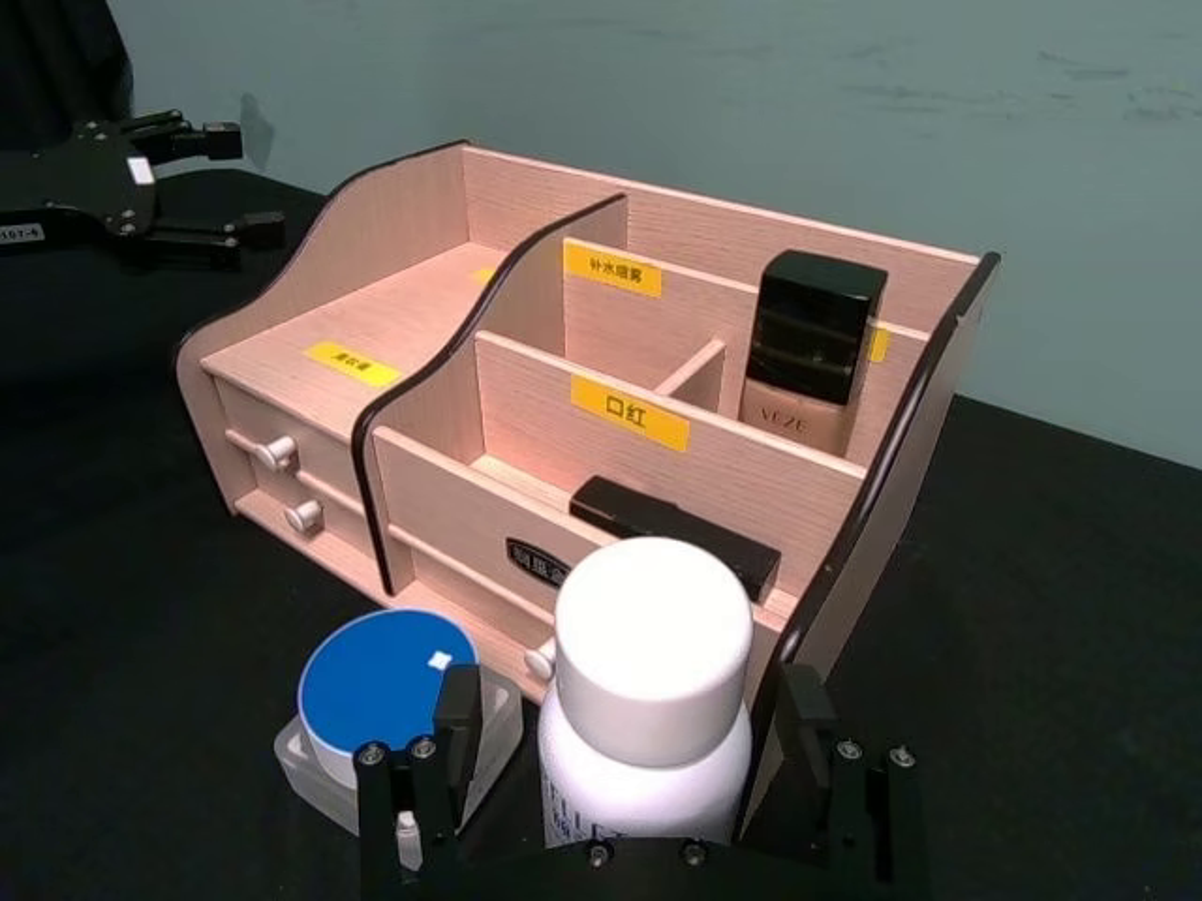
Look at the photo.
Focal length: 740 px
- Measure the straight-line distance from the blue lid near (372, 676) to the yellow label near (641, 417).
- 122 mm
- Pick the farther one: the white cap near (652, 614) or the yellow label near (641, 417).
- the yellow label
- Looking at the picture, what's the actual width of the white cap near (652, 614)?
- 32 mm
